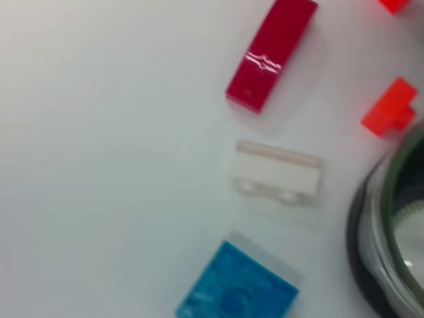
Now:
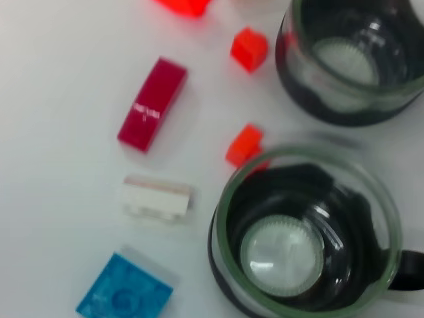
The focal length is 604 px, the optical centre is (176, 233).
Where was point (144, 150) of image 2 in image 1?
[258, 110]
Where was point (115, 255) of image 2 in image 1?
[225, 243]
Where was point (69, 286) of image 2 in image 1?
[163, 280]
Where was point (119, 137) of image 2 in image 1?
[227, 92]
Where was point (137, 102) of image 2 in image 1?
[252, 47]
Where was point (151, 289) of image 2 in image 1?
[269, 289]
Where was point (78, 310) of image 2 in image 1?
[176, 311]
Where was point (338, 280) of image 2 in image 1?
out of view
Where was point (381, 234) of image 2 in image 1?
out of view
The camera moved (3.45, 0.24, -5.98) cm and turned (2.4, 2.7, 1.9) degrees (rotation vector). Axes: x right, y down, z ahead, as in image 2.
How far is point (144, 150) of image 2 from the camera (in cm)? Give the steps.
Match in image 1: (258, 110)
Lens distortion: small
With the camera's turn undone = (258, 110) rotated by (-2.4, -2.7, -1.9) degrees = (225, 135)
Parallax in x = 225 − 144 = 81 px
Pixels from centre = 225 − 176 = 49 px
Depth = (focal length × move right − pixels from centre × move ahead) / parallax = (604 × 3.45 − 49 × (-5.98)) / 81 = (2083.8 − (-293.02)) / 81 = 2376.82 / 81 = 29.3 cm
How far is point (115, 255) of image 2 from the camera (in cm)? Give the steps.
Match in image 1: (225, 243)
Lens distortion: small
With the camera's turn undone = (225, 243) rotated by (-2.4, -2.7, -1.9) degrees = (197, 267)
Parallax in x = 197 − 115 = 82 px
Pixels from centre = 197 − 176 = 21 px
Depth = (focal length × move right − pixels from centre × move ahead) / parallax = (604 × 3.45 − 21 × (-5.98)) / 82 = (2083.8 − (-125.58)) / 82 = 2209.38 / 82 = 26.9 cm
